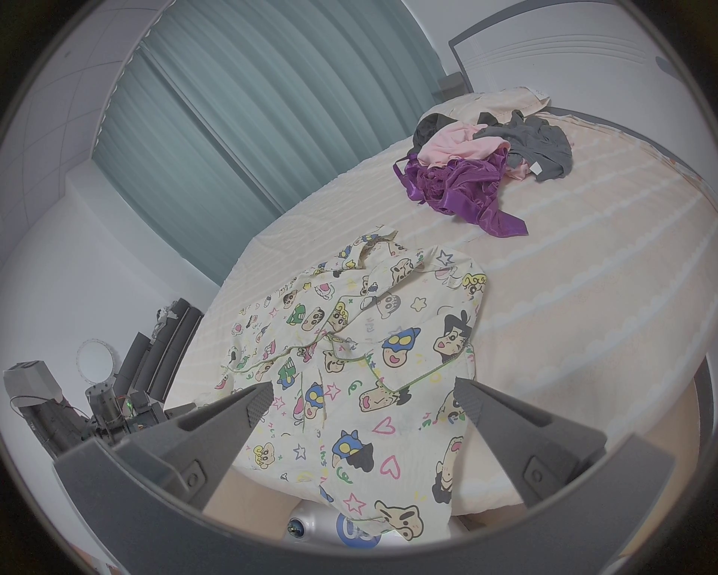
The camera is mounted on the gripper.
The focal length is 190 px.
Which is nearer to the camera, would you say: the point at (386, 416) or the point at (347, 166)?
the point at (386, 416)
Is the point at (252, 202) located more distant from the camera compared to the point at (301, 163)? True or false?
true
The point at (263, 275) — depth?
71 centimetres
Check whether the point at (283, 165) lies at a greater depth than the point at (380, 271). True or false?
true
